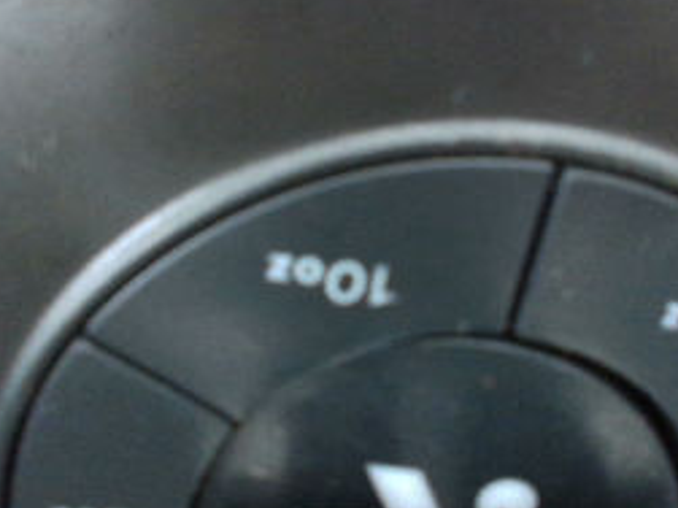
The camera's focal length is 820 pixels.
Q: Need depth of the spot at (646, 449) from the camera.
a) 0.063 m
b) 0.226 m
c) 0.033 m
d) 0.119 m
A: a
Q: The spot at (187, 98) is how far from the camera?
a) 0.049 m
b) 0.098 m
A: a
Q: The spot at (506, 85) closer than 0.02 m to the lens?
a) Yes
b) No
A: b
